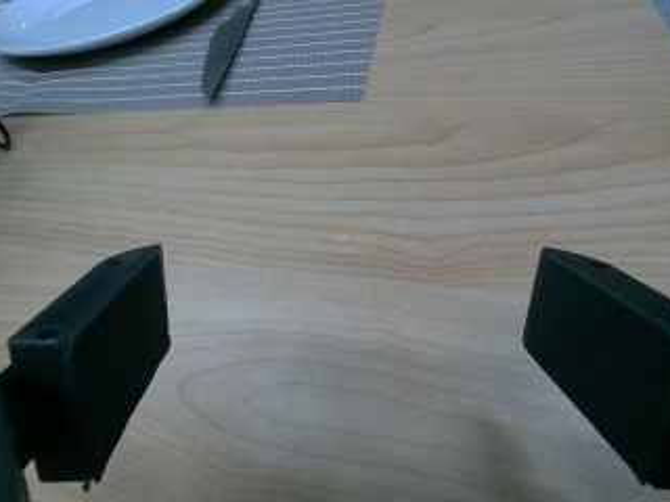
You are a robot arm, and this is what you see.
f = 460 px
What is the distance between the point at column 524, row 36 and the point at column 352, row 118, measured point to point in cm?
=> 10.4
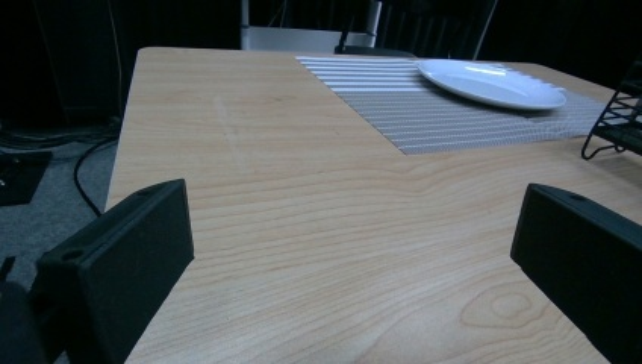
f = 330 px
What is the distance between the point at column 273, row 225 and the point at column 82, row 123, measured point to point in cm?
=> 137.2
